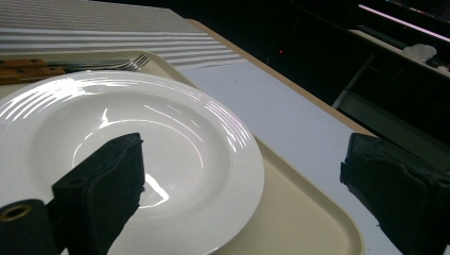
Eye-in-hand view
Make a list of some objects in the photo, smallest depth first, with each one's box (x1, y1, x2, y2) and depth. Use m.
- white plate: [0, 71, 264, 254]; 0.211 m
- beige tray: [0, 51, 364, 255]; 0.218 m
- knife with wooden handle: [0, 67, 66, 85]; 0.241 m
- gray woven placemat: [0, 0, 246, 69]; 0.327 m

